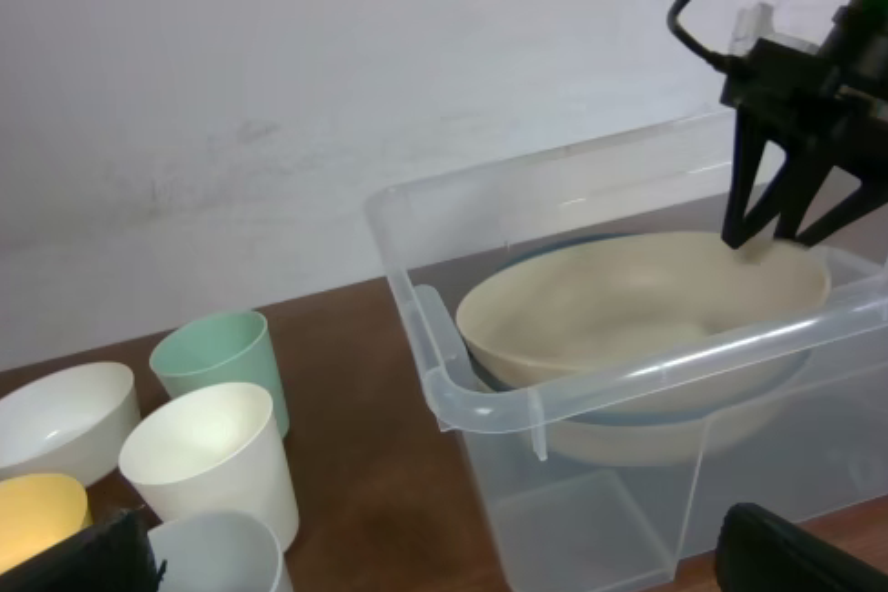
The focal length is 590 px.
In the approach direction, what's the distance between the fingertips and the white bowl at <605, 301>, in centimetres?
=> 31.8
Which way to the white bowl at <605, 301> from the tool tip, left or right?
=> right
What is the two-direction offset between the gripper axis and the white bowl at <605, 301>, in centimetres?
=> 11.5 right, then 9.6 down
